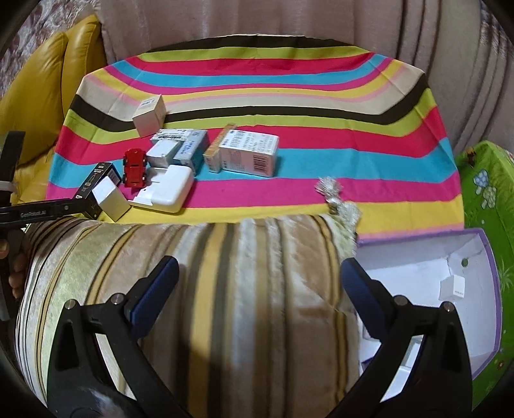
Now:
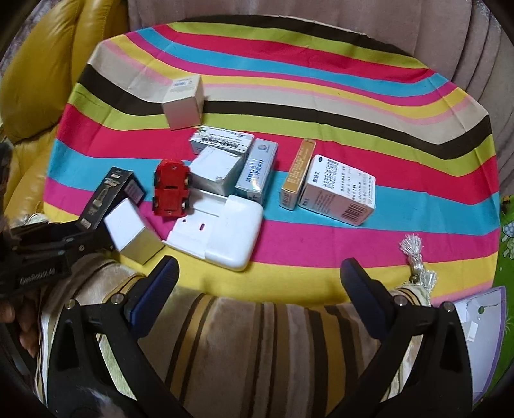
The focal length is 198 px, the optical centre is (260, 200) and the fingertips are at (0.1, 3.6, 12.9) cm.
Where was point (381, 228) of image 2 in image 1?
[296, 177]
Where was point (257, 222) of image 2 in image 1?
[185, 179]
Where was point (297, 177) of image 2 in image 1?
[215, 146]
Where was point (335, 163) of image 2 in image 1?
[242, 132]
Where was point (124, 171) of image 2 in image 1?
[106, 163]
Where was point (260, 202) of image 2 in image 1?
[191, 167]
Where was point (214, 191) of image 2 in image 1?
[163, 166]
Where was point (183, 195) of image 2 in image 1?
[142, 170]
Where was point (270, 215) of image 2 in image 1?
[201, 177]
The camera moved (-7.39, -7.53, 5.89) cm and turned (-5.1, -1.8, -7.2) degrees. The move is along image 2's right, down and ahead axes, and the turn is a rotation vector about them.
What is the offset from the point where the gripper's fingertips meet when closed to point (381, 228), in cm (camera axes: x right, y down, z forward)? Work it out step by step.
Same point in image 1: (296, 177)
Lens distortion: too large to triangulate
Depth ≈ 18.6 cm
Right of the camera ≈ 13.3 cm
Down from the camera ≈ 3.1 cm
From the fingertips = (right, down, depth) − fingertips = (13.3, 3.1, 18.6) − (0.1, 3.6, 12.9) = (13.2, -0.5, 5.7) cm
Between the fingers? no
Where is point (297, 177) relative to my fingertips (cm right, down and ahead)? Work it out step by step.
Same point in image 1: (215, 146)
Lens distortion: small
Corrected for the turn = (215, 146) rotated by (5.1, 1.8, 7.2) degrees = (229, 122)
Shift in x = 229 − 297 = -68 px
Pixels from centre = 229 − 260 = -31 px
Depth = (focal length × move right − pixels from centre × move ahead) ÷ shift = (198 × (-7.39) − (-31) × 5.89) ÷ (-68) = (-1463.22 − (-182.59)) ÷ (-68) = -1280.63 ÷ (-68) = 18.8 cm
Right of the camera = (x − centre x) × depth ÷ focal length = (297 − 260) × 18.8 ÷ 198 = 3.5 cm
Down from the camera = (y − centre y) × depth ÷ focal length = (177 − 200) × 18.8 ÷ 198 = -2.2 cm
From the fingertips = (right, down, depth) − fingertips = (3.5, -2.2, 18.8) − (0.1, 3.6, 12.9) = (3.4, -5.8, 5.9) cm
Between the fingers? no
